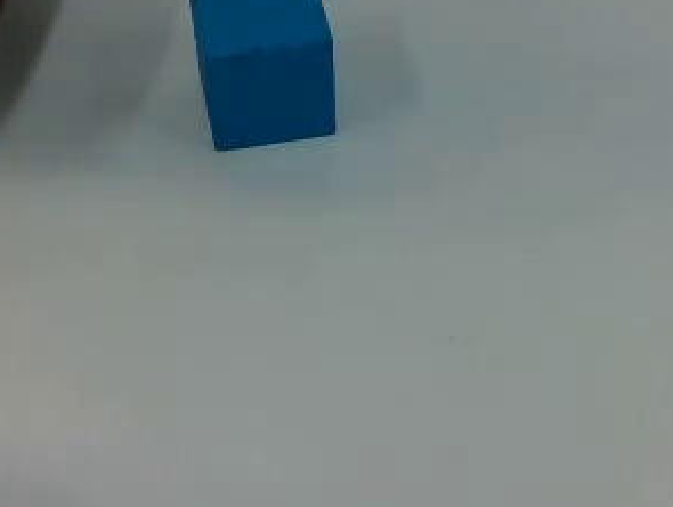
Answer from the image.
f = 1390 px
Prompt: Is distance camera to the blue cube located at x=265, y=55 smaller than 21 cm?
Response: no

